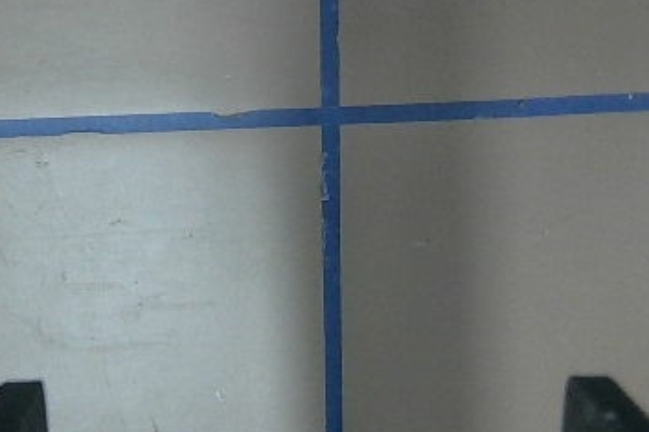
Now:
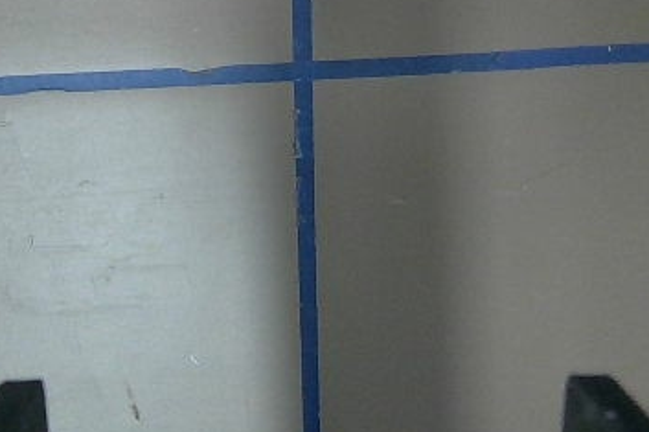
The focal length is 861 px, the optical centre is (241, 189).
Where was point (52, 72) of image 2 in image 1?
[88, 115]
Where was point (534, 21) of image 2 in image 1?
[556, 69]
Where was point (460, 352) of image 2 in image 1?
[483, 393]
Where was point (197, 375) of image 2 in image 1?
[223, 413]
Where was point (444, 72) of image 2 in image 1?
[467, 118]
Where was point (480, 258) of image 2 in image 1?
[503, 300]
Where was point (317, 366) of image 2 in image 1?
[341, 405]
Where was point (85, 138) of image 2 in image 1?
[118, 179]
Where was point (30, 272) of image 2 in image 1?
[61, 309]
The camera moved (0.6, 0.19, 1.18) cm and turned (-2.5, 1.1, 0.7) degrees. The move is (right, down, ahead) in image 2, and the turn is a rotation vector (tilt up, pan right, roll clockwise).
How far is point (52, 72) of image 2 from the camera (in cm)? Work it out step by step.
Same point in image 1: (88, 115)
Lens distortion: small
Corrected for the turn = (88, 115) rotated by (2.5, -1.1, -0.7) degrees = (69, 79)
Shift in x = 69 - 52 = 17 px
Pixels from centre = 69 - 241 = -172 px
Depth = (focal length * move right - pixels from centre * move ahead) / shift = (861 * 0.6 - (-172) * 1.18) / 17 = (516.6 - (-202.96)) / 17 = 719.56 / 17 = 42.3 cm
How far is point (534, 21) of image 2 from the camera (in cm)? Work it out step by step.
Same point in image 1: (556, 69)
Lens distortion: small
Corrected for the turn = (556, 69) rotated by (2.5, -1.1, -0.7) degrees = (538, 28)
Shift in y = 28 - 21 = 7 px, too small to triangulate
Depth by eye ~ 43.2 cm
